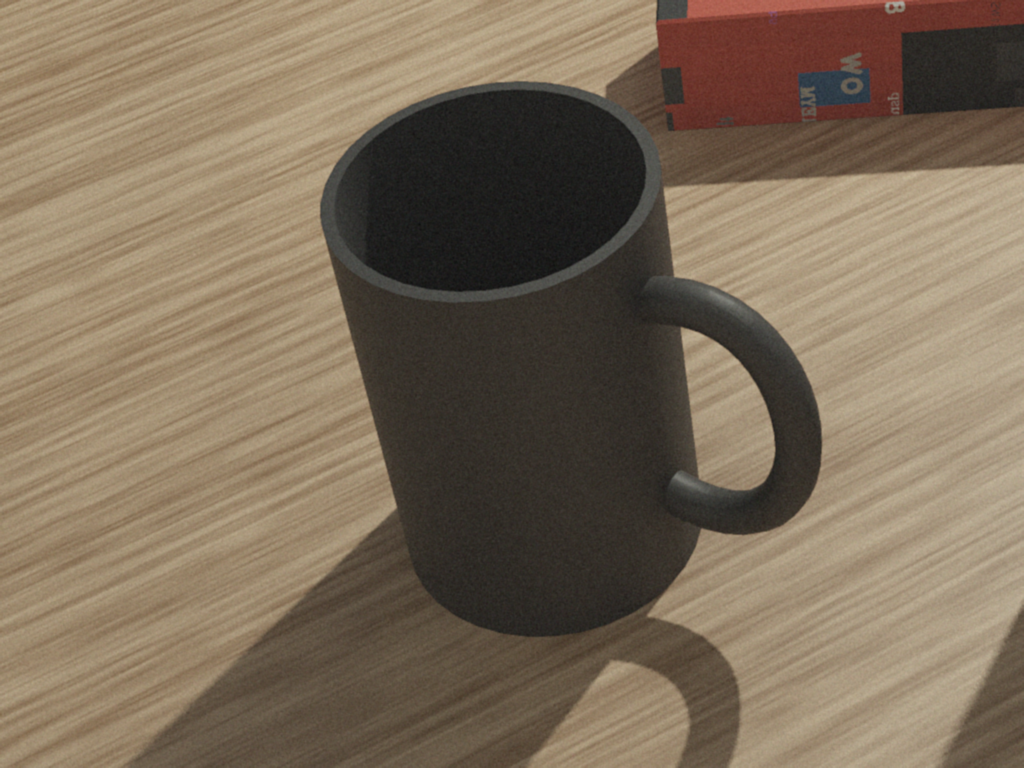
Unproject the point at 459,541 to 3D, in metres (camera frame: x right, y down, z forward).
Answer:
(-0.012, 0.035, 0.472)

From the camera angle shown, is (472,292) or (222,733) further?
(222,733)

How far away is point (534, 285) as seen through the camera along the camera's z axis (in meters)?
0.418

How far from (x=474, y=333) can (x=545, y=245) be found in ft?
0.252

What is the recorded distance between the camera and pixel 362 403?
1.810 feet

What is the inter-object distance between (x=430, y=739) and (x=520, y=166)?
128mm

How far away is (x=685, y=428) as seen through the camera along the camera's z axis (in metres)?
0.478

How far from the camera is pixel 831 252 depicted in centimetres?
56.7

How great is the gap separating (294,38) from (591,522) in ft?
0.870

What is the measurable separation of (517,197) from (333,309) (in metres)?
0.108

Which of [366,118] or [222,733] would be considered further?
[366,118]

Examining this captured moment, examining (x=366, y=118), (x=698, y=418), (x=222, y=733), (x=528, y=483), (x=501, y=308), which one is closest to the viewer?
(x=501, y=308)

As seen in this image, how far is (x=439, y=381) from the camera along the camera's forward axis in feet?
1.429

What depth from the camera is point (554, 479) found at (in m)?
0.453

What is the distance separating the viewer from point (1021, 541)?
0.488 metres

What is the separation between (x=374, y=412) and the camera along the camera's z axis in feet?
1.535

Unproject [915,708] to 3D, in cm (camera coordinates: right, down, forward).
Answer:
(8.6, 6.9, 46.0)
